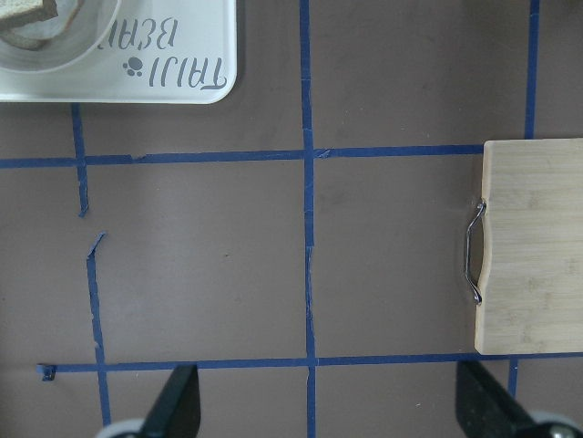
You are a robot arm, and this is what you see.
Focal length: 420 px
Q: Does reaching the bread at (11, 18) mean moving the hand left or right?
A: left
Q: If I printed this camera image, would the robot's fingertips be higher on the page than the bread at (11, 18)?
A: no
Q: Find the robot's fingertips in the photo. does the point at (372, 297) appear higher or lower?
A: higher
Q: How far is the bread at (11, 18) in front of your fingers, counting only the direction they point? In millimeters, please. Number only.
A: 255
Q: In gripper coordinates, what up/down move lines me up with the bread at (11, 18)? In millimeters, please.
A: up by 217
